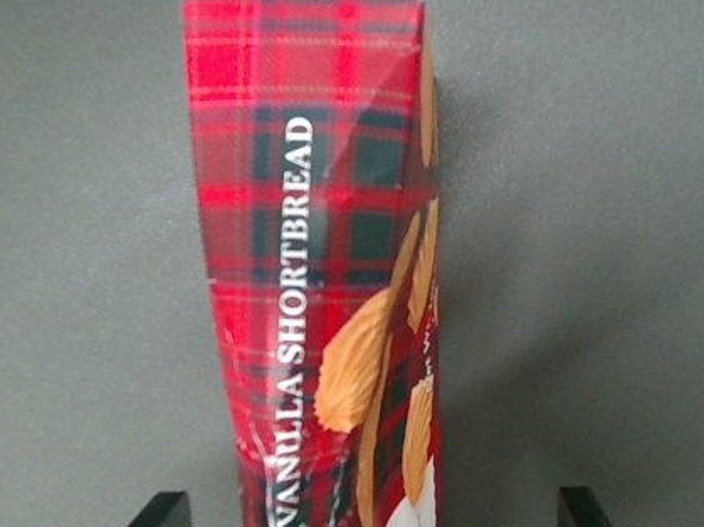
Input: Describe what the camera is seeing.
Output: A tartan-patterned package with white lettering and pictures of biscuits lies on a plain grey surface. The dark tips of a gripper show at the bottom edge, one on each side of the package.
Input: Answer this for the image: the spot at pixel 26,271 closer to the camera than the spot at pixel 330,420?
Output: No.
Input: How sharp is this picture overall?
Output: Slightly soft and grainy
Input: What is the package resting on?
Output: A plain grey surface
Input: Estimate the distance from the camera to the box at 321,314. Answer in inches. Just the number.
Output: 4.4
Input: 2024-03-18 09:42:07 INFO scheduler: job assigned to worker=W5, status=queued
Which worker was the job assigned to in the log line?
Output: The job was assigned to worker W5.
